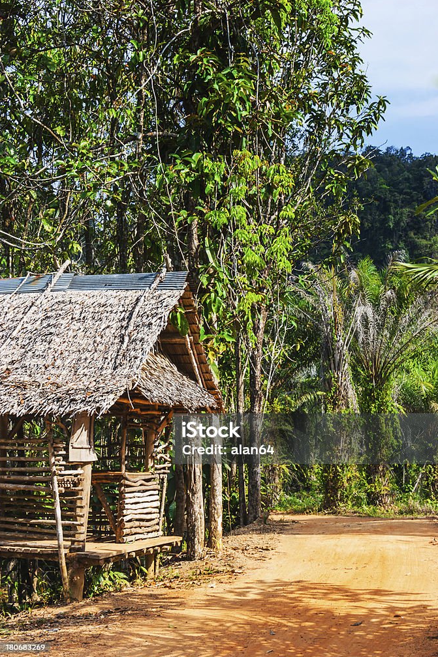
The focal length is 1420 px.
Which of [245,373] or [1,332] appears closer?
[1,332]

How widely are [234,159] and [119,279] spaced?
3521 millimetres

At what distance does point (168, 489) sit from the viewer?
2952 centimetres

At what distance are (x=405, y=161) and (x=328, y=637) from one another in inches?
2459

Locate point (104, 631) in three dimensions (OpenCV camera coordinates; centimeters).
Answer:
(-112, 294, 1378)

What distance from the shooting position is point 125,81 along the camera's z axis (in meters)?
23.0

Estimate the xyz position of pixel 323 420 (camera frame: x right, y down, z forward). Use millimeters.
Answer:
(2420, 2126, 32909)

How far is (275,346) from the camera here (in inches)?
1217

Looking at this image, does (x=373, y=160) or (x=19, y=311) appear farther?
(x=373, y=160)

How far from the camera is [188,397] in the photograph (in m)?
19.3

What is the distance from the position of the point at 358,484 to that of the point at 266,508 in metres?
2.19

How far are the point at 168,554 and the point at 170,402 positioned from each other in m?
7.13

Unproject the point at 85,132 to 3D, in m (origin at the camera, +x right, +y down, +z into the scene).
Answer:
(-2.29, -3.37, 24.37)

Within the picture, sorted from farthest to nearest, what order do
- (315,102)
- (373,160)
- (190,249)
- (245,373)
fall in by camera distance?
1. (373,160)
2. (245,373)
3. (315,102)
4. (190,249)

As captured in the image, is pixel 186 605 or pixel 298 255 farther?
pixel 298 255

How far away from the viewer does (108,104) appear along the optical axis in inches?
945

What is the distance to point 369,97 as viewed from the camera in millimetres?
26575

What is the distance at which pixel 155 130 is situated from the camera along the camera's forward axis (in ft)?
80.6

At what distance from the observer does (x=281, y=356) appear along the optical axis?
3241 centimetres

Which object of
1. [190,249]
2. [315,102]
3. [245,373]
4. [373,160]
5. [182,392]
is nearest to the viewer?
[182,392]

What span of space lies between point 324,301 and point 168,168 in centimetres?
1299

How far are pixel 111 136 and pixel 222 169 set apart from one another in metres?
2.79

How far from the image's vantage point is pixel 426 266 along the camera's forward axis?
16109mm
